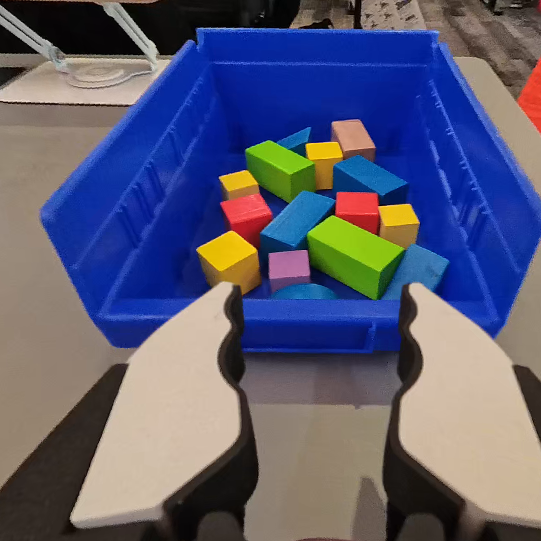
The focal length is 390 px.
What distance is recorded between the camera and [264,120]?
41.7cm

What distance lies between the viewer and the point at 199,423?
0.075 m

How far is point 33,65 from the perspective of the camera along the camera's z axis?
690 mm

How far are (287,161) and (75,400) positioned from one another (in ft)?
0.777

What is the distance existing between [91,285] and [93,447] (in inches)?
5.60

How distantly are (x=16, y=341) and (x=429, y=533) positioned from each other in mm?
285

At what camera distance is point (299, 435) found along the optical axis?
19.7 cm

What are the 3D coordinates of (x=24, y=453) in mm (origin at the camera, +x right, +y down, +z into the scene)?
(-124, 96, 210)

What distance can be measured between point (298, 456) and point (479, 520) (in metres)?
0.148

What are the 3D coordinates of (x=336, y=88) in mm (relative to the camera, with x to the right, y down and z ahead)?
(67, -170, 387)

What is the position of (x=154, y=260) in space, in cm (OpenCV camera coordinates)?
(-6.9, -0.5, 25.8)

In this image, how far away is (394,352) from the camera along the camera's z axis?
0.748 feet

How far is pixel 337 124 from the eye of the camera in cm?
39.3

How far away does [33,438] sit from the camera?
21.6 cm

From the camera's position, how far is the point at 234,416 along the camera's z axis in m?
0.076

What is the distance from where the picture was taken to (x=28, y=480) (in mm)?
68
